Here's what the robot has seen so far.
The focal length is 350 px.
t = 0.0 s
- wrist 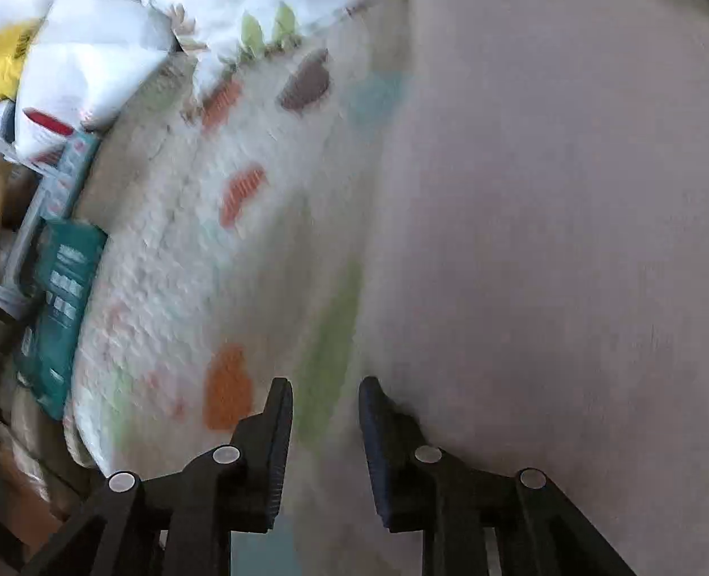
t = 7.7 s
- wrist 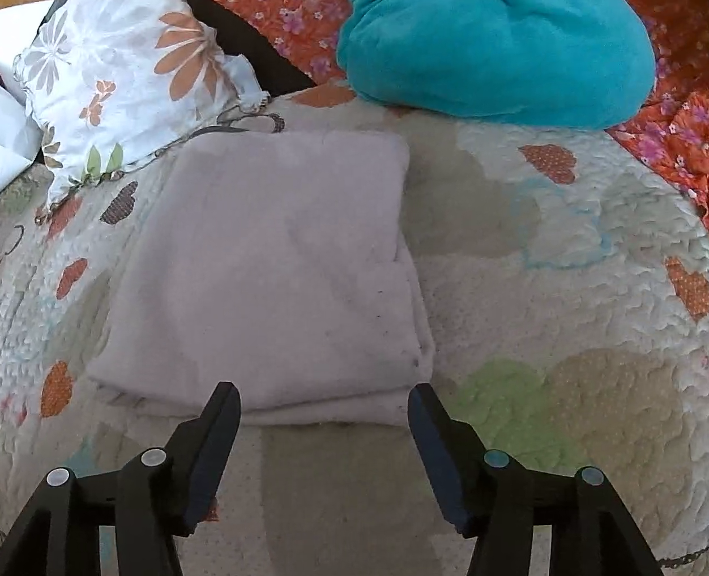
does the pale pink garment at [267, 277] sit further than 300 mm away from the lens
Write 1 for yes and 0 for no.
0
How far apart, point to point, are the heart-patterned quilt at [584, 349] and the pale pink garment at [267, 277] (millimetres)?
From the heart-patterned quilt at [584, 349] to the pale pink garment at [267, 277] it is 199 mm.
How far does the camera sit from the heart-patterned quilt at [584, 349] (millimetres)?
The estimated depth of the heart-patterned quilt at [584, 349] from the camera is 178 mm.
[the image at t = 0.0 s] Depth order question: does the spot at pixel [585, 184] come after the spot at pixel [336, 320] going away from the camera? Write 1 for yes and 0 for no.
0
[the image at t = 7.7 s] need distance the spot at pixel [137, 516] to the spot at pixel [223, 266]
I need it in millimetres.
The 3D distance between the spot at pixel [137, 516] and the spot at pixel [223, 266] comes to 181 mm.
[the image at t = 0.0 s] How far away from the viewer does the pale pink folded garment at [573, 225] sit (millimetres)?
The depth of the pale pink folded garment at [573, 225] is 98 mm.
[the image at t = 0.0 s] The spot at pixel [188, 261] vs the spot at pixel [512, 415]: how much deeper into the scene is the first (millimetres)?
The offset in depth of the spot at pixel [188, 261] relative to the spot at pixel [512, 415] is 187 mm.
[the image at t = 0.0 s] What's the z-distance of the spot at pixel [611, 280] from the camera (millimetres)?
Measured from the camera, the spot at pixel [611, 280] is 87 mm away.
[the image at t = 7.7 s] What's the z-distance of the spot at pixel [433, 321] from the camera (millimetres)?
Looking through the camera, the spot at pixel [433, 321] is about 209 mm away.
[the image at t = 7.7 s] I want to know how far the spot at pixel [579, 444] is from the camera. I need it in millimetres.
Looking through the camera, the spot at pixel [579, 444] is about 146 mm away.
